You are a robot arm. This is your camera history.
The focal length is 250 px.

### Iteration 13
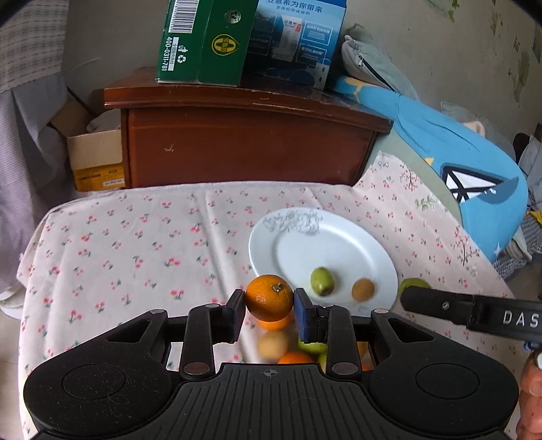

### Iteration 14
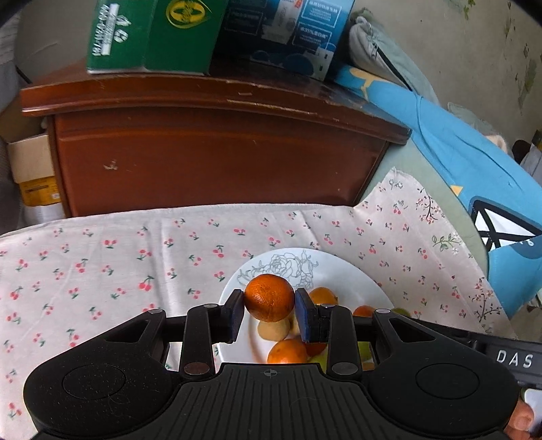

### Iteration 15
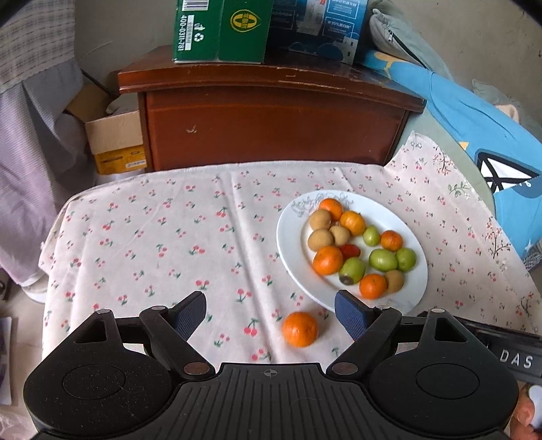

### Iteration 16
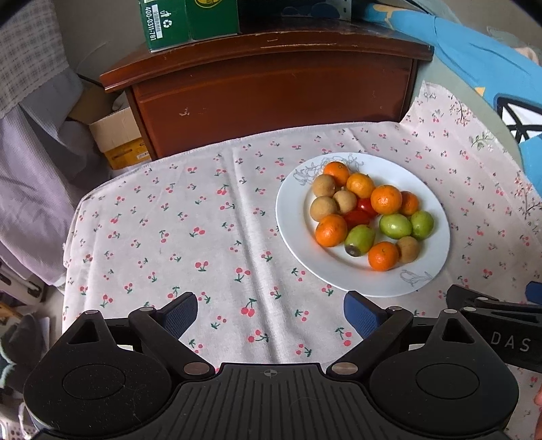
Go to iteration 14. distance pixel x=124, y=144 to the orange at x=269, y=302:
0.204 m
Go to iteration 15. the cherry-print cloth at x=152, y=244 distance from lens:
0.270 m
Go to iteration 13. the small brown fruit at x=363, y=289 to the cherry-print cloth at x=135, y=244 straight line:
0.278 m
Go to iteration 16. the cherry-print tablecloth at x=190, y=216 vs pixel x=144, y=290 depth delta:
0.055 m
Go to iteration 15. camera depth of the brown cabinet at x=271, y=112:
0.331 m
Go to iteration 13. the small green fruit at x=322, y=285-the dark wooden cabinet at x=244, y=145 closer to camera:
the small green fruit
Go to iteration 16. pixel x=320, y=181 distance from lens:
0.267 m
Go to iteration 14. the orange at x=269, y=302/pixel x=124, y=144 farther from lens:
pixel x=124, y=144
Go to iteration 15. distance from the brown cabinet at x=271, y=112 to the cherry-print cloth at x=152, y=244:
0.239 m
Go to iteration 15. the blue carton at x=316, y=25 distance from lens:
0.402 m
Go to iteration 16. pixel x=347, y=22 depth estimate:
0.329 m
